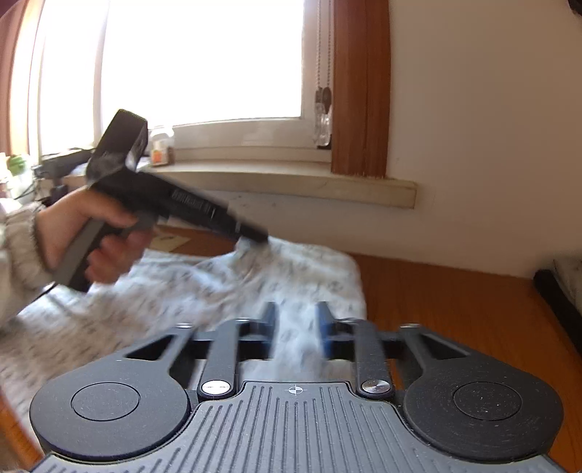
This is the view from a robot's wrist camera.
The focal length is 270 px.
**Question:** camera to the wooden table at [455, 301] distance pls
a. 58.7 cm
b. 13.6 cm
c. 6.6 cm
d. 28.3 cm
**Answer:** d. 28.3 cm

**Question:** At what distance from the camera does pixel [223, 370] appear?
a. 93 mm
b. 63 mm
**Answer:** b. 63 mm

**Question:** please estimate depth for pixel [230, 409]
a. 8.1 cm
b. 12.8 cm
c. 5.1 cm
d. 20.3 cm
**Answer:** c. 5.1 cm

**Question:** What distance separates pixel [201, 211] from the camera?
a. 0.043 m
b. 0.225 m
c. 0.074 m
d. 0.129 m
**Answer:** b. 0.225 m

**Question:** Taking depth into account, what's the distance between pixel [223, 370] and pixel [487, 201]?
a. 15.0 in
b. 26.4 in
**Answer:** a. 15.0 in

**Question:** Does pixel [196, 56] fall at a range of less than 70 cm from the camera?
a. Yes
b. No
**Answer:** a. Yes

